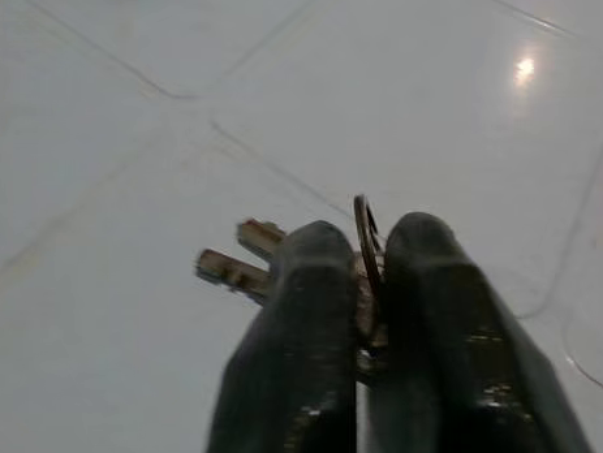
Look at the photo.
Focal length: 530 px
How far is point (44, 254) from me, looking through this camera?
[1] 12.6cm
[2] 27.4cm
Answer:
1
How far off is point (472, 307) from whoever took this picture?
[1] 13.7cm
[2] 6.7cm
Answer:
2
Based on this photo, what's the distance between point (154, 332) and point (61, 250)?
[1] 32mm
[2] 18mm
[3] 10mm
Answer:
1
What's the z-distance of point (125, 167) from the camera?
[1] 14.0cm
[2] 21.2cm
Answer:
1
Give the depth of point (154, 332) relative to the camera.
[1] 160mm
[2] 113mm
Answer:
2
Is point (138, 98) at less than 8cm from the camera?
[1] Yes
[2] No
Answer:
2
